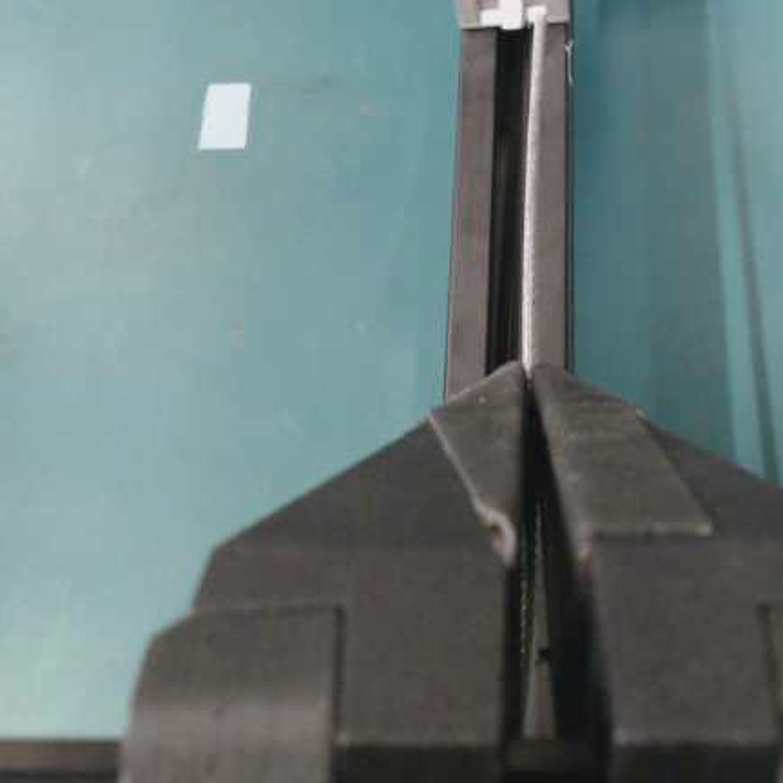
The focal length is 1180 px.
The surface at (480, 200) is 3.8 cm above the work surface.
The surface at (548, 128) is 3.7 cm above the work surface.
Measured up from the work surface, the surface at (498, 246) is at 3.5 cm.
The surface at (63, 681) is 0.0 cm above the work surface.
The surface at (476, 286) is 3.8 cm above the work surface.
